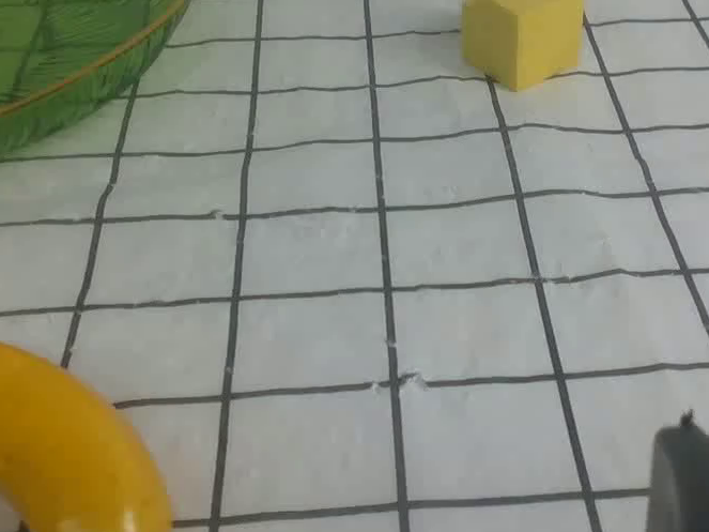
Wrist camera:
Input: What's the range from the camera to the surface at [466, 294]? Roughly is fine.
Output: approx. 31 cm
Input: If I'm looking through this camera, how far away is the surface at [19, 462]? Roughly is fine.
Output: approx. 24 cm
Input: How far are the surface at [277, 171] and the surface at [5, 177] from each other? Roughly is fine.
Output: approx. 10 cm
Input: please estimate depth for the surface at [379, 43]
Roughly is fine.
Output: approx. 43 cm
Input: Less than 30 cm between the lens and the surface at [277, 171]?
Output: no
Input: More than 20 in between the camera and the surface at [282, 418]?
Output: no
